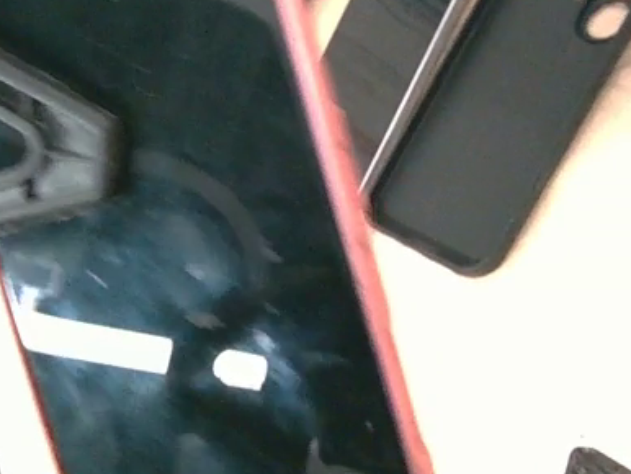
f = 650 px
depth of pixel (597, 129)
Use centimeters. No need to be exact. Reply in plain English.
Seen from the camera, pixel (597, 129) lies at a depth of 26 centimeters.
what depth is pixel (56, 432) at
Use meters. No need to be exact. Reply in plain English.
Pixel (56, 432) has a depth from the camera of 0.13 meters.
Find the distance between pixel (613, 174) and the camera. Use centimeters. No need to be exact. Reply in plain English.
In camera coordinates, pixel (613, 174) has a depth of 25 centimeters.
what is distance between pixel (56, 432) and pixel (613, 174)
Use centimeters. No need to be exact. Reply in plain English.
The distance separating pixel (56, 432) and pixel (613, 174) is roughly 21 centimeters.
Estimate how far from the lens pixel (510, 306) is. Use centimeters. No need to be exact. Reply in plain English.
The distance from the camera to pixel (510, 306) is 25 centimeters.
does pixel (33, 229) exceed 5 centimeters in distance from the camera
Yes
